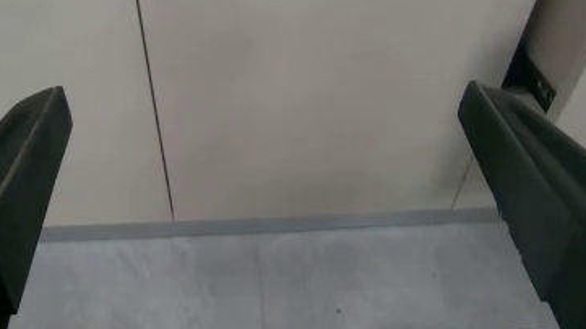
**Question:** Does the spot at pixel column 379, row 104 appear deeper in the image than the spot at pixel column 15, row 23? (Y/N)
**Answer:** Y

**Question:** From the spot at pixel column 267, row 318, how far is the spot at pixel column 382, row 86?
**Answer:** ~37.7 cm

**Question:** How far away does the spot at pixel column 382, row 86 sit from the point where this was shot?
**Answer:** ~62.8 cm

